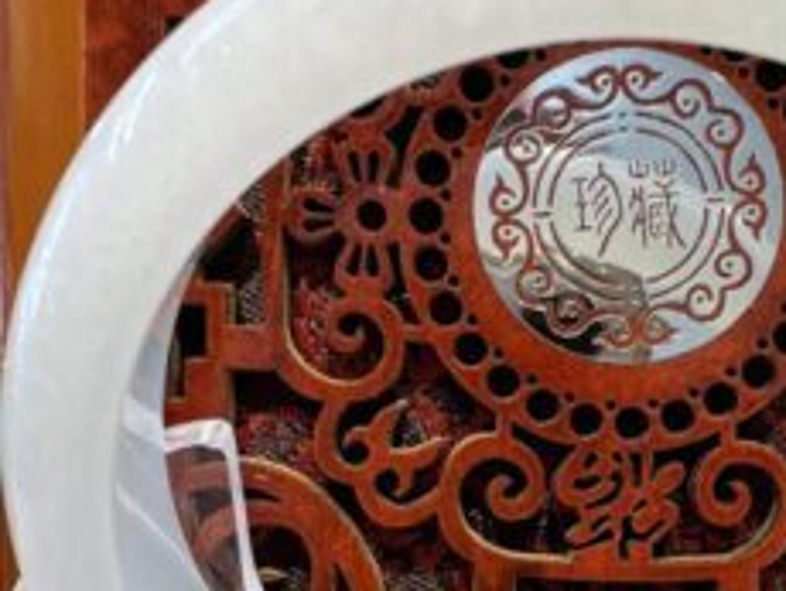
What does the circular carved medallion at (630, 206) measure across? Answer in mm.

around 28 millimetres

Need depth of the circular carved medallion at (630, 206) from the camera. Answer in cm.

around 23.8 centimetres

